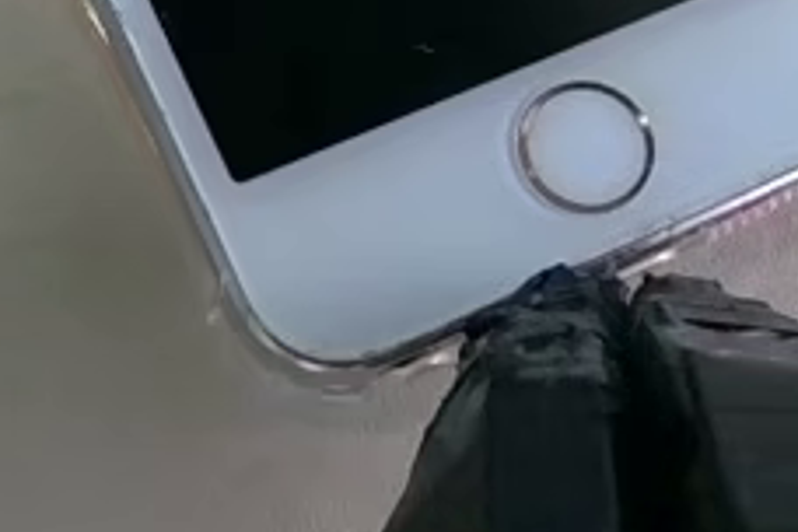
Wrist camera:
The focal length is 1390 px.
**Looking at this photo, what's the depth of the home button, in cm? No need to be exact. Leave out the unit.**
11

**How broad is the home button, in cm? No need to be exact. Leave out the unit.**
1

